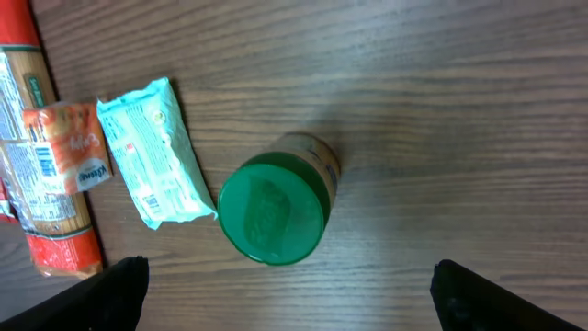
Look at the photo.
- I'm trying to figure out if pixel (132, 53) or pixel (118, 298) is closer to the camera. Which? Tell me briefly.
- Going with pixel (118, 298).
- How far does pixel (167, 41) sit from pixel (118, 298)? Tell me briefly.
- 22.1 centimetres or so.
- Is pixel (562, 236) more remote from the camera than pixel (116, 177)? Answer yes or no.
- no
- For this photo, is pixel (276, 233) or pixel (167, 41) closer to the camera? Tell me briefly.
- The closer one is pixel (276, 233).
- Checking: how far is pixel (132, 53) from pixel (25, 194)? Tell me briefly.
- Roughly 17.9 centimetres.
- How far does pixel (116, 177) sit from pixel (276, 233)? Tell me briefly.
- approx 21.2 centimetres
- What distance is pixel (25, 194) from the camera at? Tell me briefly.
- 29.0 centimetres from the camera.
